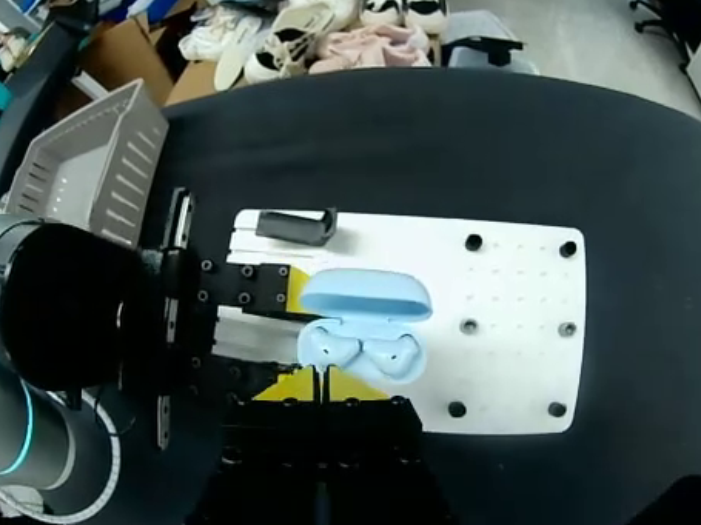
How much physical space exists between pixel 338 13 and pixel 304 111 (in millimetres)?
513

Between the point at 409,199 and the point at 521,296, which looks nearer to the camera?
the point at 521,296

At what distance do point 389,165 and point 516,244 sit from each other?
125 mm

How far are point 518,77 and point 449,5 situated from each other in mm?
1550

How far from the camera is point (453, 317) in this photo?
22.4cm

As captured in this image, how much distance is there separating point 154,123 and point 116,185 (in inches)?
4.05

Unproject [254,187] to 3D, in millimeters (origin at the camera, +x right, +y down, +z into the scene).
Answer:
(-89, -71, 290)

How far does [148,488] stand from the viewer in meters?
0.236

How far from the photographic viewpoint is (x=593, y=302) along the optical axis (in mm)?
209

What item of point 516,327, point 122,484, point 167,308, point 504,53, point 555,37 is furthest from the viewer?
point 555,37

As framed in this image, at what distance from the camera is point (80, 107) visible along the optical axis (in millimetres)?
937

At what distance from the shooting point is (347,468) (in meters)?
0.068

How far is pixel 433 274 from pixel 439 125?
13.8 centimetres

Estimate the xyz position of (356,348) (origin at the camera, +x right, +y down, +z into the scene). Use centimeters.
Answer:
(0.3, 3.2, 11.8)

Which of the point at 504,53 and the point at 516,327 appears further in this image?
the point at 504,53

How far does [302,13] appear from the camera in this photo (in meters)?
0.544

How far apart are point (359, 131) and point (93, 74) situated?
153.6 cm

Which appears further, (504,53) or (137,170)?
(504,53)

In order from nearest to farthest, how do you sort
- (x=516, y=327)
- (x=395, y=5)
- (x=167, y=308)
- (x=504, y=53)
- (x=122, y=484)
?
1. (x=167, y=308)
2. (x=516, y=327)
3. (x=122, y=484)
4. (x=395, y=5)
5. (x=504, y=53)

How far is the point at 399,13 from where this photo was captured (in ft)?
1.888

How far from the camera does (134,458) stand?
0.247 m

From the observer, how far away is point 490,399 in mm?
205

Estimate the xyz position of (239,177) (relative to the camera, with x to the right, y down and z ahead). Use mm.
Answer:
(-108, -83, 297)
